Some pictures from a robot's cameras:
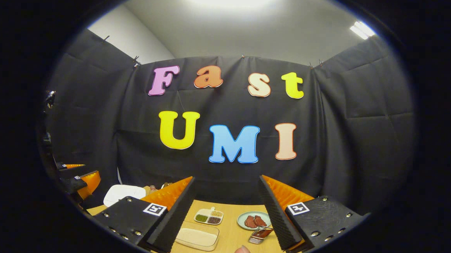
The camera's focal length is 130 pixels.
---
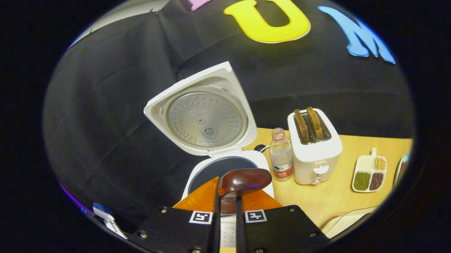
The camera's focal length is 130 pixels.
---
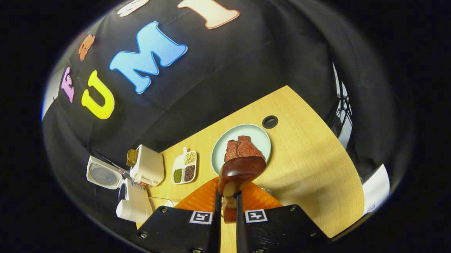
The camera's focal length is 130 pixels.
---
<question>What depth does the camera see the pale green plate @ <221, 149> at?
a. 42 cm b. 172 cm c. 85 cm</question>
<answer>a. 42 cm</answer>
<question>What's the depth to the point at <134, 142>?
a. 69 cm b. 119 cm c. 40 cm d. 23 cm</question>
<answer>a. 69 cm</answer>
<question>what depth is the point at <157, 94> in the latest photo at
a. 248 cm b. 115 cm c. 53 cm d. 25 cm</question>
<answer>c. 53 cm</answer>
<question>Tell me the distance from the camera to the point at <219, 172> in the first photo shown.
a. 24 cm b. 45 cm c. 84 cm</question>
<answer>c. 84 cm</answer>
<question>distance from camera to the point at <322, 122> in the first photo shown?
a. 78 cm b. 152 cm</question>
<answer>a. 78 cm</answer>
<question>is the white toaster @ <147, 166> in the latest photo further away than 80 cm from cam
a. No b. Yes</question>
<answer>a. No</answer>
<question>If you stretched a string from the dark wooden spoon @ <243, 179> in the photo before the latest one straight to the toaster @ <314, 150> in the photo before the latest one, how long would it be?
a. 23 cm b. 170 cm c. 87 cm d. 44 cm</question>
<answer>a. 23 cm</answer>
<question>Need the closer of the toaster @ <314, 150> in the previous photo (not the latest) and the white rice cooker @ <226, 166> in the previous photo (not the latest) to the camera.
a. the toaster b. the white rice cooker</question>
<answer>a. the toaster</answer>
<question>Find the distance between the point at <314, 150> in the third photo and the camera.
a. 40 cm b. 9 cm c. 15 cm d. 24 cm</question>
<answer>d. 24 cm</answer>
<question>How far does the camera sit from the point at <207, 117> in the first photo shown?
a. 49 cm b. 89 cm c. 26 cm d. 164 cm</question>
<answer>b. 89 cm</answer>
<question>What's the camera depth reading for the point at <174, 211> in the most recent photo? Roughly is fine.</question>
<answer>6 cm</answer>
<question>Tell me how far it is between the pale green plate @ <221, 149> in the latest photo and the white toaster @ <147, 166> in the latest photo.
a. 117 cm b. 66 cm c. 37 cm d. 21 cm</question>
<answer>c. 37 cm</answer>
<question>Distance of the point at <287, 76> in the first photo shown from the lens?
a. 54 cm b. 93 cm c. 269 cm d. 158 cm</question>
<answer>b. 93 cm</answer>
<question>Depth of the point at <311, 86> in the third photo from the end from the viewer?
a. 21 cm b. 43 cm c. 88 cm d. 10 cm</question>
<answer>c. 88 cm</answer>
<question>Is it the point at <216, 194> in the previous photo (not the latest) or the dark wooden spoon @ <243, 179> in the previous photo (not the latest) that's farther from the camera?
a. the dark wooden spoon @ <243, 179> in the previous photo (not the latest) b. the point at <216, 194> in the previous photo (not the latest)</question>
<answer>b. the point at <216, 194> in the previous photo (not the latest)</answer>
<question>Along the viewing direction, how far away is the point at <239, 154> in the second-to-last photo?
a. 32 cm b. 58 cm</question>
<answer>a. 32 cm</answer>
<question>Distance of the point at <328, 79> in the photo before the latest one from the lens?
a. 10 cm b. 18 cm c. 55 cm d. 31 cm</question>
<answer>d. 31 cm</answer>
